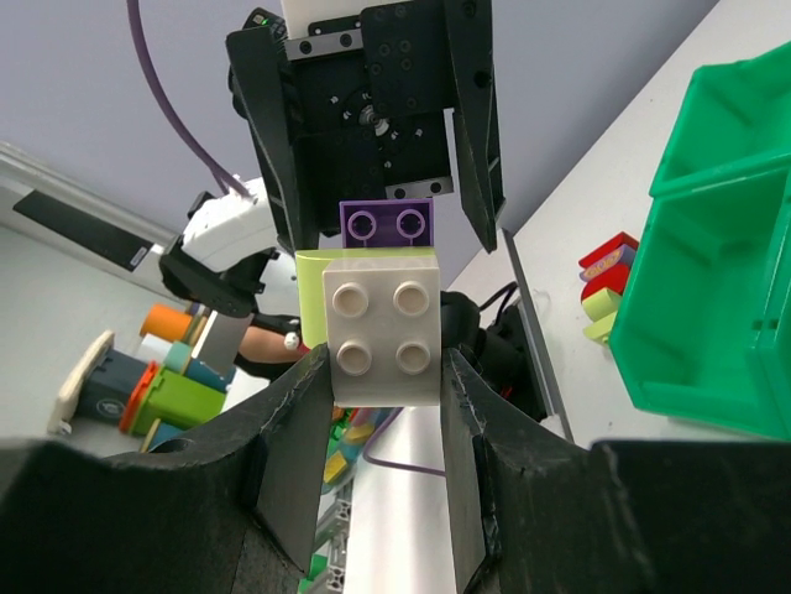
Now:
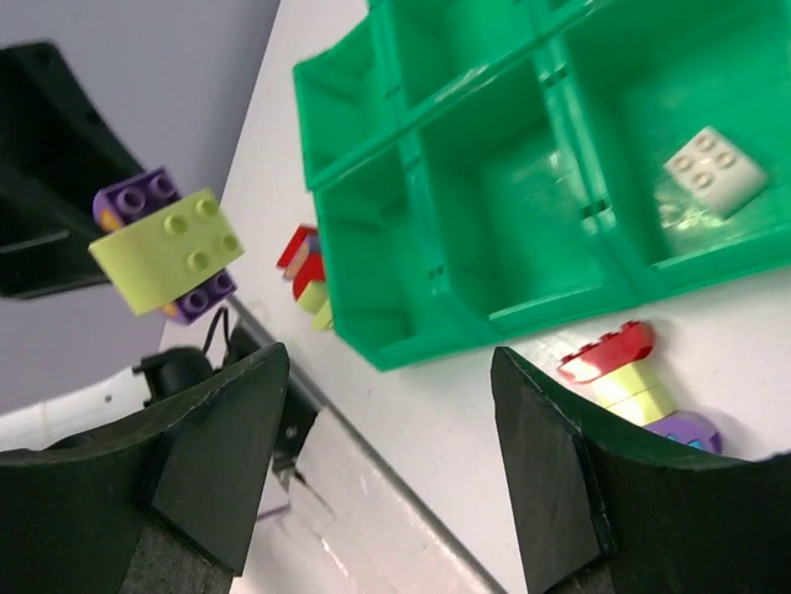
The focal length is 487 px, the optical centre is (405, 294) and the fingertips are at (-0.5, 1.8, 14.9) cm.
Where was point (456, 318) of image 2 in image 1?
[763, 388]
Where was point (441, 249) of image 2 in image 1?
[785, 300]
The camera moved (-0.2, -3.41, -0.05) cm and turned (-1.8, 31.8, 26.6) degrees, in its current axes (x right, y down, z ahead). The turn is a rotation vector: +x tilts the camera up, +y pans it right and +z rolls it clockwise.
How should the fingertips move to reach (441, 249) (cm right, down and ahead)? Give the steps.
Same point in image 1: (785, 300)
Lens distortion: small
Corrected for the turn = (785, 300) rotated by (1.8, -31.8, -26.6) degrees = (434, 203)
Disparity in y = 203 - 249 = -46 px
Pixels from centre = 203 - 294 = -91 px
Depth = (focal length * move down - pixels from centre * move ahead) / disparity = (487 * (-3.41) - (-91) * (-0.05)) / (-46) = (-1660.67 - 4.55) / (-46) = -1665.22 / (-46) = 36.2 cm
Right of the camera = (x - centre x) * depth / focal length = (441 - 405) * 36.2 / 487 = 2.7 cm
Down from the camera = (y - centre y) * depth / focal length = (249 - 294) * 36.2 / 487 = -3.3 cm
From the fingertips = (right, down, depth) - fingertips = (2.7, -3.3, 36.2) - (-0.5, 1.8, 14.9) = (3.2, -5.1, 21.3) cm
Between the fingers? no
